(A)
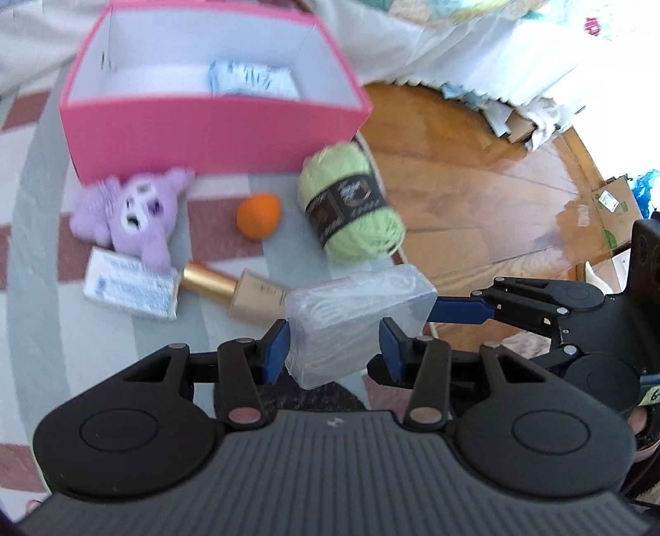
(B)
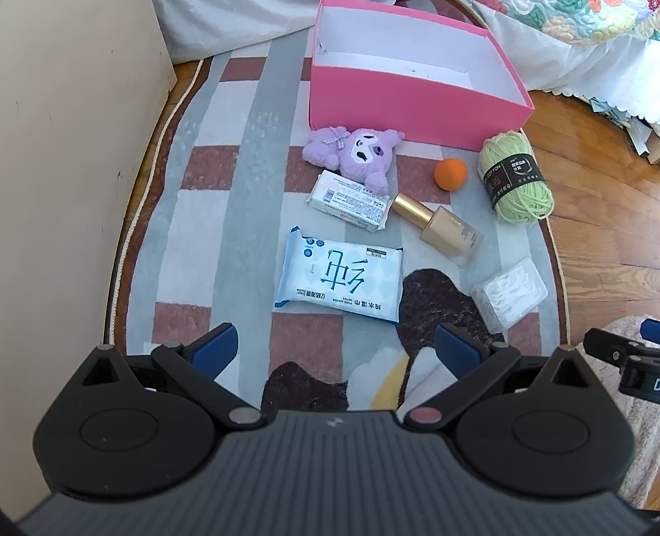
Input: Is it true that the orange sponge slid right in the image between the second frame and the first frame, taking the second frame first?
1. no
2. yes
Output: 1.
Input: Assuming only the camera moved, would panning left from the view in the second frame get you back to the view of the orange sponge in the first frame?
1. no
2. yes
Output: 1.
